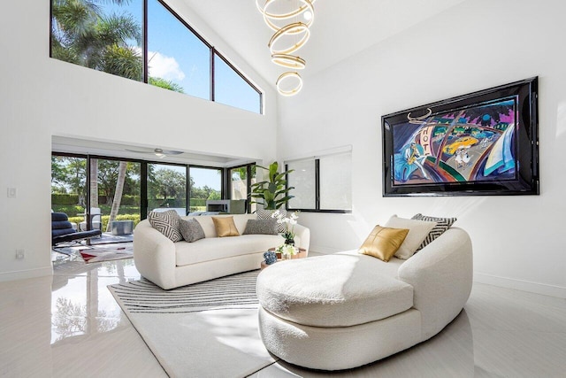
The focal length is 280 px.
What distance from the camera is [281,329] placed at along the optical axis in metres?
1.70

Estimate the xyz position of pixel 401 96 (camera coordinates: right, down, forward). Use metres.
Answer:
(1.78, -1.38, 4.19)

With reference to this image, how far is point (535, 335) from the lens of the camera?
2.06 metres

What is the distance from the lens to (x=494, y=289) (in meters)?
3.17

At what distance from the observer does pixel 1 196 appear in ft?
11.7

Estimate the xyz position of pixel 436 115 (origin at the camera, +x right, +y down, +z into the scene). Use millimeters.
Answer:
(2074, -992, 3777)

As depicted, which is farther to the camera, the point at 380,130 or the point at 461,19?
the point at 380,130

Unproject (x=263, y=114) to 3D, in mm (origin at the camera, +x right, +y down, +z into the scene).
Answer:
(-458, -1709, 6430)

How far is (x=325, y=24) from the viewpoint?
4473 millimetres

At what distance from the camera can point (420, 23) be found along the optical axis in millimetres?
3986

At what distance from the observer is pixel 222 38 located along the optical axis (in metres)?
5.95

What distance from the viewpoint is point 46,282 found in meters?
3.45

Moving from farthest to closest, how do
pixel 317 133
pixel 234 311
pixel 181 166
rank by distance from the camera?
pixel 181 166, pixel 317 133, pixel 234 311

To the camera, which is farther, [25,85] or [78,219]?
[78,219]

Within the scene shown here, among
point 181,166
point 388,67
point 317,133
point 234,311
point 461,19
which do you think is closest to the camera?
point 234,311

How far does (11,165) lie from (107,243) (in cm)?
307

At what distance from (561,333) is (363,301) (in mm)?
1753

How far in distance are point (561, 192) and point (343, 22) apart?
140 inches

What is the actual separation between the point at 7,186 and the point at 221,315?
11.2 ft

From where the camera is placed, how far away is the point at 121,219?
22.3 ft

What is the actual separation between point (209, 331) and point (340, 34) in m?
4.61

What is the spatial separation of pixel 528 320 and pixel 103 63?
246 inches

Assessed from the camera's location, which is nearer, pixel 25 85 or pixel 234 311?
pixel 234 311
